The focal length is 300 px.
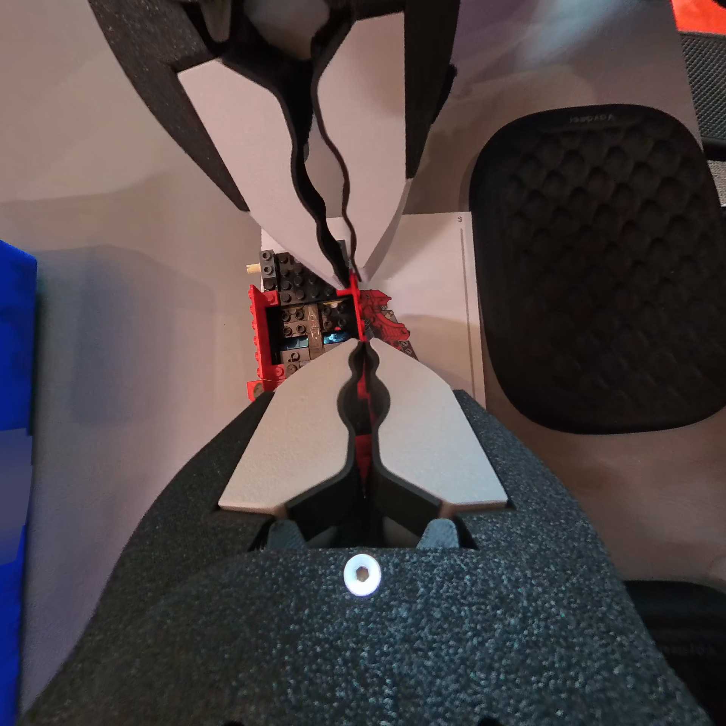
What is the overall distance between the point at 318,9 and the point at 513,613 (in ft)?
0.484

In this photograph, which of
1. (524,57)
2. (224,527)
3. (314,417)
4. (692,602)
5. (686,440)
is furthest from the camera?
(524,57)

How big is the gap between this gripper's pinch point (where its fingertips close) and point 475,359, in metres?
0.071

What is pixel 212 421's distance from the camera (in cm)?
17.5

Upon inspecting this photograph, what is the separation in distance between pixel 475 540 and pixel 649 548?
172 mm

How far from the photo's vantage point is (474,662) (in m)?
0.041

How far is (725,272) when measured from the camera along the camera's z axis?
6.11 inches

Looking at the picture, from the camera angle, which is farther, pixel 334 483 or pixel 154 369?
pixel 154 369

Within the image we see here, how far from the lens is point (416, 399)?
92mm

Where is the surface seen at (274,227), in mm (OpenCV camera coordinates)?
(-35, -54, 121)

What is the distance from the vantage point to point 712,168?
10.33 inches

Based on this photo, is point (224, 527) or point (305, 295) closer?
point (224, 527)

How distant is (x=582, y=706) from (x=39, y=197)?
1.056 ft

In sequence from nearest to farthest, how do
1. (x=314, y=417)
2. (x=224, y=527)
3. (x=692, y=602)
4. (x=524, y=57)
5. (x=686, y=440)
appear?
1. (x=224, y=527)
2. (x=314, y=417)
3. (x=692, y=602)
4. (x=686, y=440)
5. (x=524, y=57)

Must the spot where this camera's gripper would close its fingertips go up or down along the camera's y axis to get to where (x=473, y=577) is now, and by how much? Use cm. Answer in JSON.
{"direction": "down", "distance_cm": 4.3}

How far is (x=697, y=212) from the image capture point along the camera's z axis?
0.524 feet

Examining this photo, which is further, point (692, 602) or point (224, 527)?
point (692, 602)

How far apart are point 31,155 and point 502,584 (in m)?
0.335

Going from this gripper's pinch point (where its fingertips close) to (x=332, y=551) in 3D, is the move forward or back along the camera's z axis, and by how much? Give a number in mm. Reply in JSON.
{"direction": "back", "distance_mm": 91}

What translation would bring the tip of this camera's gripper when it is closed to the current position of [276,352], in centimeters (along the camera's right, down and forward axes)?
(-4.7, 0.3, 2.3)

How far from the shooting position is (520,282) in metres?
0.161

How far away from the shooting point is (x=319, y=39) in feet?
0.288

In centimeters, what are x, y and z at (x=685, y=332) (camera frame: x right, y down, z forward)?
(16.2, -1.5, 15.3)

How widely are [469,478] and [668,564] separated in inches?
6.94

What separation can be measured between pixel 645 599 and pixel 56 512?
1.010ft

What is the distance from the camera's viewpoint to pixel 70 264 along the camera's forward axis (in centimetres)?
19.1

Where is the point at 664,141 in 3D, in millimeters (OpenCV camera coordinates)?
(164, -120, 166)
